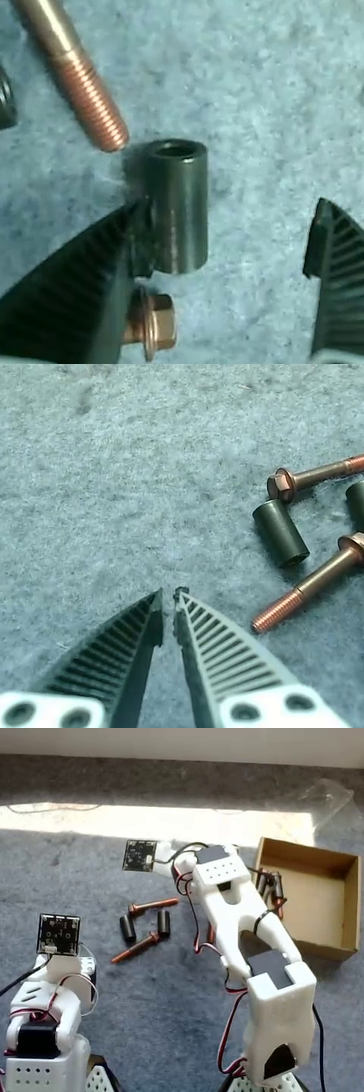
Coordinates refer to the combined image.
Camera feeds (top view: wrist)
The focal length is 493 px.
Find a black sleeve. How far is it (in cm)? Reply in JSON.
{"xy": [178, 206], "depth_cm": 13.2}
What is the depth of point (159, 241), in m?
0.136
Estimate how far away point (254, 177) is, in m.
0.155
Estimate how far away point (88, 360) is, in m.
0.079
